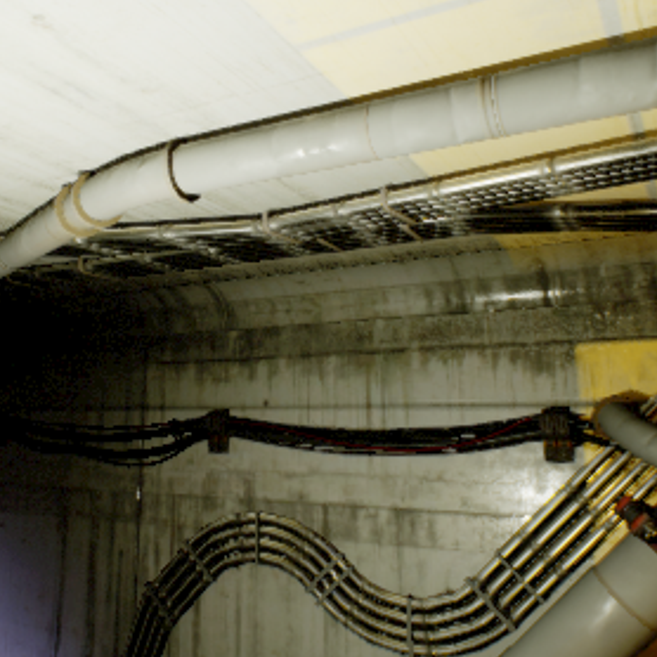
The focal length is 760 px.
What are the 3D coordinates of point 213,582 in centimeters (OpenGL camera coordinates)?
(-110, -230, -713)

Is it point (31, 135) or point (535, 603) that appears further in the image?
point (535, 603)

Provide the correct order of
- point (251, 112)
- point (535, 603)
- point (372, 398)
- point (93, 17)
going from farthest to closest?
point (372, 398) → point (535, 603) → point (251, 112) → point (93, 17)

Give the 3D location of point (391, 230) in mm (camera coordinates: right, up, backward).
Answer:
(377, 656, -4967)

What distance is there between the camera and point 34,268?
6.25 meters

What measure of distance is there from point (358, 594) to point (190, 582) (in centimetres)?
166

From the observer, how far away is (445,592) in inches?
248

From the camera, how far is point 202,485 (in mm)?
7307

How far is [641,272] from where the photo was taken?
5.92m

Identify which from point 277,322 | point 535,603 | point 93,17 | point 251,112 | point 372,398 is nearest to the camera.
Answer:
point 93,17

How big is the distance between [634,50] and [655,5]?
156 mm

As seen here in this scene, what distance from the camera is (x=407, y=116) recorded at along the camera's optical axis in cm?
305

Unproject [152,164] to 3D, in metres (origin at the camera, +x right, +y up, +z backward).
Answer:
(-0.88, 0.81, -3.58)

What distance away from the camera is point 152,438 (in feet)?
25.0

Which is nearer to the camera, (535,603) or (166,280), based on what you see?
(535,603)

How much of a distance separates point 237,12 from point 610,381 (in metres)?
4.42

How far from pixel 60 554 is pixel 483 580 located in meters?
4.39

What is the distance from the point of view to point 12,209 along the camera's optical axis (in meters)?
4.68

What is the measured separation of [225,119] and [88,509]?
564 centimetres

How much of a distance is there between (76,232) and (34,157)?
55cm

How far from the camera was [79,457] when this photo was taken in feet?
26.2

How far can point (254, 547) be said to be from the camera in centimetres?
692

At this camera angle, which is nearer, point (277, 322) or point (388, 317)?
point (388, 317)
